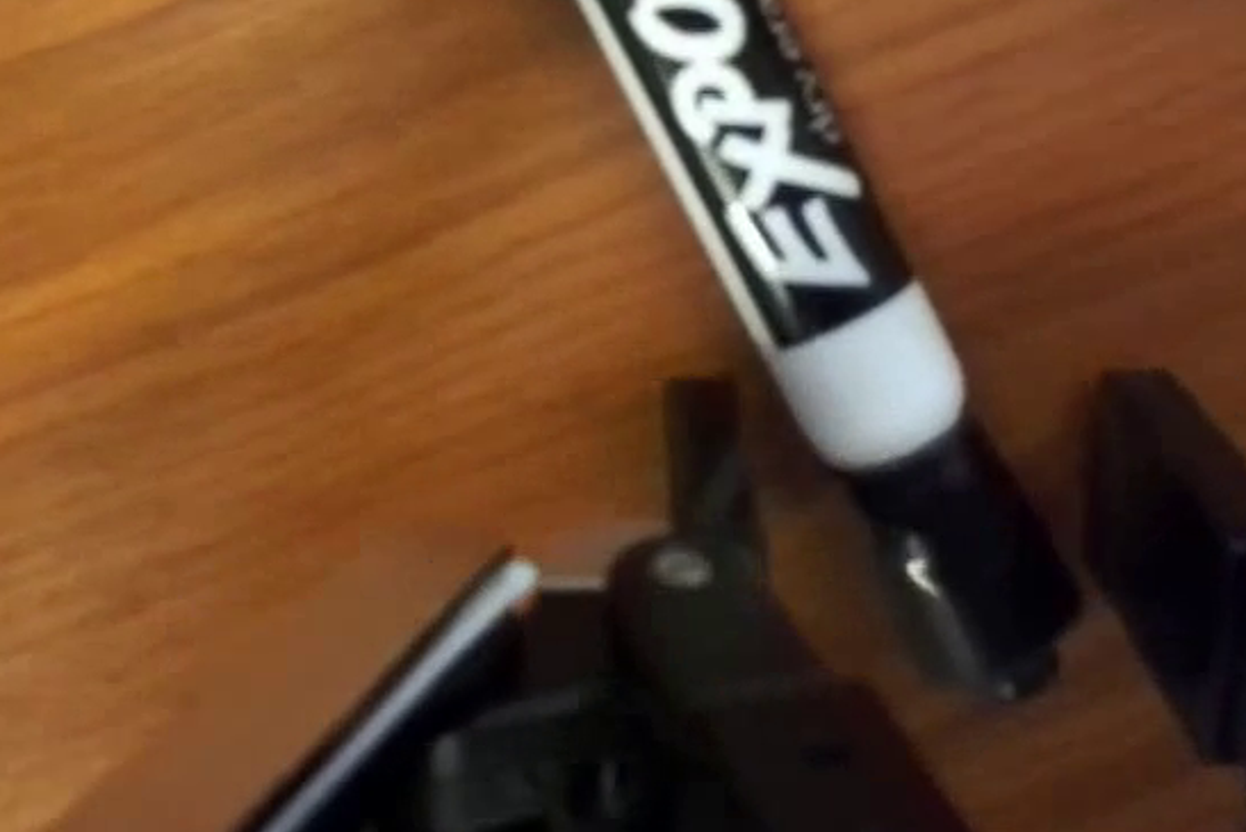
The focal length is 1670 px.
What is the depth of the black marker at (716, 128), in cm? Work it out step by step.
Real span ≈ 1.7 cm
Edge pixels: (656, 158), (817, 78)
Apparent span = sqrt((817 - 656)^2 + (158 - 78)^2) = 180 px
Distance = focal length * real span / apparent span = 1670 * 1.7 / 180 = 15.8 cm
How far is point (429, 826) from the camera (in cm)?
9.8
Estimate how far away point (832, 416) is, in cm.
16.2
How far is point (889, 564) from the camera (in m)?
0.168
